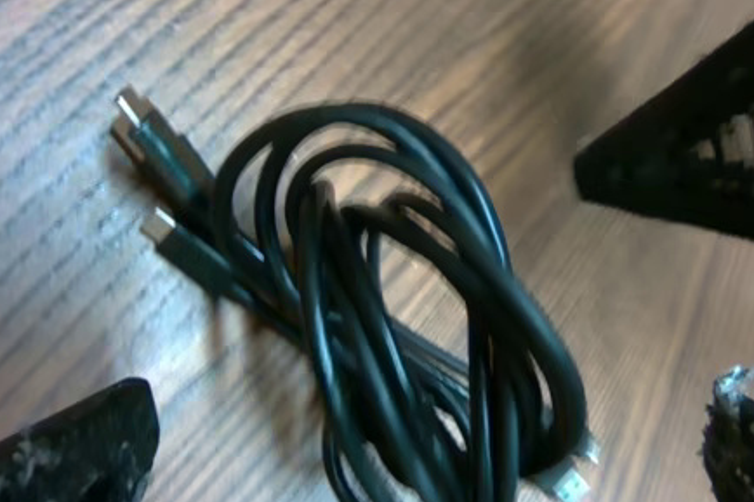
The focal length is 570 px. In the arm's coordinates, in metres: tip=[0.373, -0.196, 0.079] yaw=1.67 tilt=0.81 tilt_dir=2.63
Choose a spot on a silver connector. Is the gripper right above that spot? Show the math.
Silver connector: at (157, 228)
Going straight down, the gripper lands at: (353, 391)
Gap right in the picture ≈ -0.038 m
Gap up in the picture ≈ 0.039 m
Picture right, in the arm's axes = (cos(yaw), sin(yaw)) = (cos(1.67), sin(1.67)) = (-0.099, 0.995)
Picture up, in the arm's axes = (-sin(yaw), cos(yaw)) = (-0.995, -0.099)
Move = gap right × picture right + gap up × picture up = -0.038 × (-0.099, 0.995) + 0.039 × (-0.995, -0.099) = (-0.035, -0.042) m
Target = tip + move = (0.373, -0.196) + (-0.035, -0.042) = (0.338, -0.238) m
Length of the move = √((-0.035)² + (-0.042)²) = 0.055 m
Lined up (within 0.02 m)? 0.055 ≥ 0.02, so no
